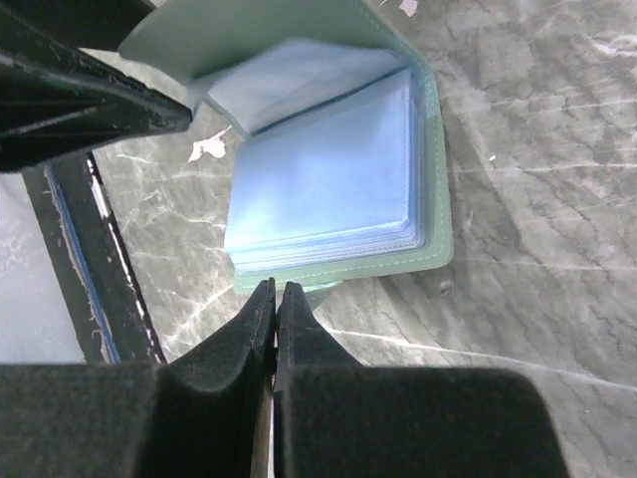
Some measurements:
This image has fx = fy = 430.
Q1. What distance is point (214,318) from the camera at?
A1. 27.2 cm

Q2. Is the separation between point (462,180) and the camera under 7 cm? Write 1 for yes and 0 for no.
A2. 0

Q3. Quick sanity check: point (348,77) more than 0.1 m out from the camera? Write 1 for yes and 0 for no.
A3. 1

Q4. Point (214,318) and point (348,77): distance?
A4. 17.2 cm

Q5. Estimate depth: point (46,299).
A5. 41.8 cm

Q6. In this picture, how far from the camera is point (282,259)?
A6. 17.7 cm

